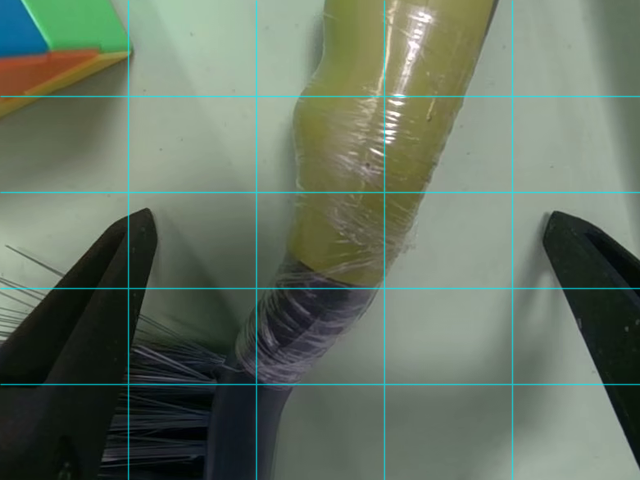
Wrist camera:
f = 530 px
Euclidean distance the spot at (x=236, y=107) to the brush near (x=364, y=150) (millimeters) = 40
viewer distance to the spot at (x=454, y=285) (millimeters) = 135
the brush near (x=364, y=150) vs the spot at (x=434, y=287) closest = brush near (x=364, y=150)
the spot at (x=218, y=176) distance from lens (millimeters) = 125
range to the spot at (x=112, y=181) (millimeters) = 126
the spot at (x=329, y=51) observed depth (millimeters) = 95
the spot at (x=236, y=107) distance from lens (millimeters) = 119
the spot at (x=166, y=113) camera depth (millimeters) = 120
